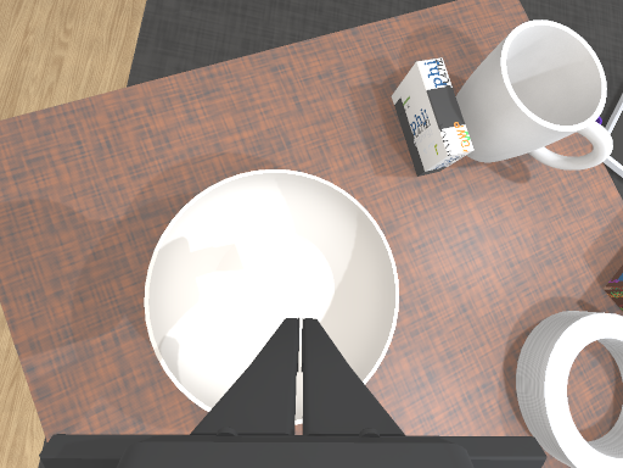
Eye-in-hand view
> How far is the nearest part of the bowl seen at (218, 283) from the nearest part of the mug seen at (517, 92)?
0.11 m
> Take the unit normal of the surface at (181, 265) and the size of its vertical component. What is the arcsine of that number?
37 degrees
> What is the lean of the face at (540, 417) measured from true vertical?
0 degrees
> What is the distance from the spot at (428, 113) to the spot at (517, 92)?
0.10 m
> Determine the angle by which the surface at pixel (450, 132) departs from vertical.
90 degrees
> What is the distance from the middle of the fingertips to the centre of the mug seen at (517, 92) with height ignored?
0.22 m
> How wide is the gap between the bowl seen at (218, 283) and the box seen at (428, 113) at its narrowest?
0.07 m
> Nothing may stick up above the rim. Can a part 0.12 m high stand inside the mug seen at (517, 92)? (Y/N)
N
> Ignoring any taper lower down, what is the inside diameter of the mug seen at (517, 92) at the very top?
0.07 m
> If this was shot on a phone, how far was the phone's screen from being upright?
76 degrees
